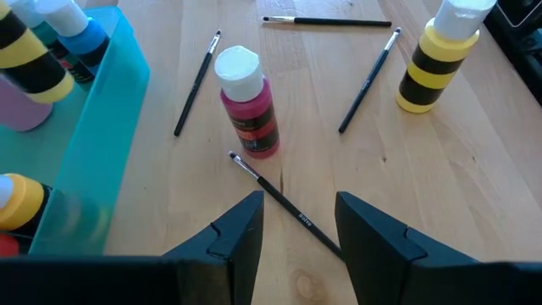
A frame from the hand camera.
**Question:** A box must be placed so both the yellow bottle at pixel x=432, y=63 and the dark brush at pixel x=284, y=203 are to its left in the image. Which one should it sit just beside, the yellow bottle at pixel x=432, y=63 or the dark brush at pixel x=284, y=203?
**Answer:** the yellow bottle

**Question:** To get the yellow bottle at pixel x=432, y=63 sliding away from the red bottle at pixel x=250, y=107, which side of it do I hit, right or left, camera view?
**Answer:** left

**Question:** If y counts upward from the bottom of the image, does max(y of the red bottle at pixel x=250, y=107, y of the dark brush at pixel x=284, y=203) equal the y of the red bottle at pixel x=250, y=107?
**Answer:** yes

